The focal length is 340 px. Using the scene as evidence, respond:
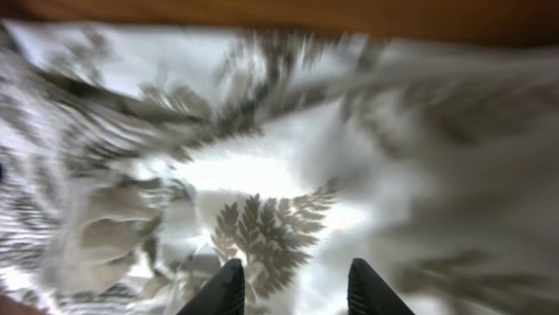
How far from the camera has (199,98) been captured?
0.19 m

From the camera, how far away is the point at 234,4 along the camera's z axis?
0.558 feet

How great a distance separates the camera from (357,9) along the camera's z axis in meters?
0.14

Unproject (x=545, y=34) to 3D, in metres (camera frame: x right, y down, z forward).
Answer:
(0.091, -0.042, 0.110)

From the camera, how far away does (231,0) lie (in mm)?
171

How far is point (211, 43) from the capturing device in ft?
0.59

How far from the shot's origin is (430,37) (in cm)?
12.8

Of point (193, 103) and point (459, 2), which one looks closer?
point (459, 2)

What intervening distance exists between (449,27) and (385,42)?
0.96 inches

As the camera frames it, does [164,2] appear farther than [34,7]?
No

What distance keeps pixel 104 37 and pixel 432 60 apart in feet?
0.65

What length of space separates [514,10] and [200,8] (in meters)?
0.14

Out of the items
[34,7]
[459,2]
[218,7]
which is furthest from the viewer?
[34,7]

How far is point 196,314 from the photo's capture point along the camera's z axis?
63 mm

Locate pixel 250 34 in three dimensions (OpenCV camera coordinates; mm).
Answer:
(-14, -61, 167)

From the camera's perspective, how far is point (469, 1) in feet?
0.39

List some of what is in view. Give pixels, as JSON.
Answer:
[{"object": "fern-print dress", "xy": [278, 185]}]
